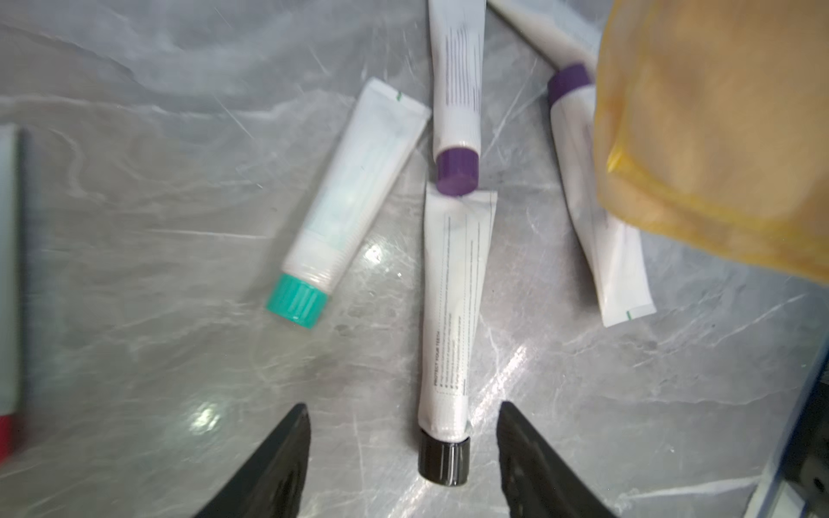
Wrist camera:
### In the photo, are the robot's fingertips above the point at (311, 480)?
yes

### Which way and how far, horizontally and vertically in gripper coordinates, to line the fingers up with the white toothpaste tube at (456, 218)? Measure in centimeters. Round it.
right 3 cm / up 2 cm

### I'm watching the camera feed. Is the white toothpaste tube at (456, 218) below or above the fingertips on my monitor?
above

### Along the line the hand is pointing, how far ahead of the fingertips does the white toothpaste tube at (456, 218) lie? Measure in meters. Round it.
0.12 m

